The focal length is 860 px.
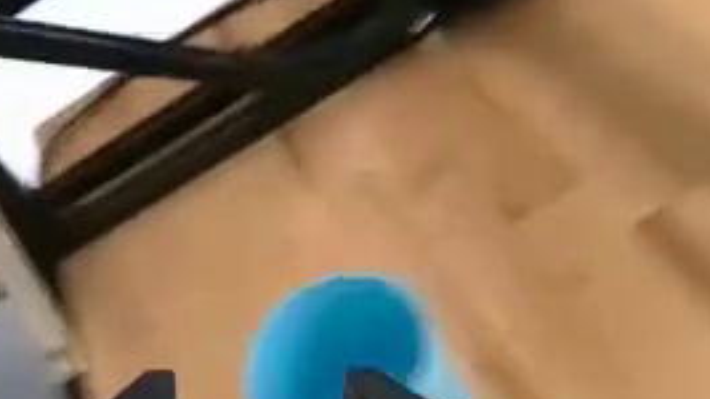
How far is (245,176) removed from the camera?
62.4 cm

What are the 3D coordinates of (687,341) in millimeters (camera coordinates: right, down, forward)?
(150, 67, 433)

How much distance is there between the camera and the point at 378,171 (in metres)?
0.578

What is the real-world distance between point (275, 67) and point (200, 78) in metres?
0.057

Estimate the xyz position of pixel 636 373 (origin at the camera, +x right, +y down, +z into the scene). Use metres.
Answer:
(0.128, 0.082, 0.431)

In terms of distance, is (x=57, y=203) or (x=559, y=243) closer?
(x=559, y=243)

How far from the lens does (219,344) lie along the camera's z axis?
53.0cm

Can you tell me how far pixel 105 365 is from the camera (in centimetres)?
55.1

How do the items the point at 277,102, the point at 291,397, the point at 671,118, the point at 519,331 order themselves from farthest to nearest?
1. the point at 277,102
2. the point at 671,118
3. the point at 519,331
4. the point at 291,397

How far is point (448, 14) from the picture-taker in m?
0.644

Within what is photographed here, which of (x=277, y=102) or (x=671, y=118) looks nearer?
(x=671, y=118)

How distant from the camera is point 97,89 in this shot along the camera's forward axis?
73.5 centimetres

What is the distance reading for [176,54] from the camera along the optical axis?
580 millimetres

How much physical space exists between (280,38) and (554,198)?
0.263m

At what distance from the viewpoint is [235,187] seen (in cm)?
61.9

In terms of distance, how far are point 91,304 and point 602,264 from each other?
337 millimetres

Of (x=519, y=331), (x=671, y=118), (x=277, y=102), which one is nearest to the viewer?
(x=519, y=331)

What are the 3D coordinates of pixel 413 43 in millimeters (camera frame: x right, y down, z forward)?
(38, -110, 645)

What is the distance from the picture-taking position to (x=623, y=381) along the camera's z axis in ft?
1.410

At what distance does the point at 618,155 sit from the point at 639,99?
42 mm

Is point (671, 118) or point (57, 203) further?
point (57, 203)

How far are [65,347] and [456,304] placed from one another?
263 mm

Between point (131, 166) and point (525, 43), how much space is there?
29.7cm
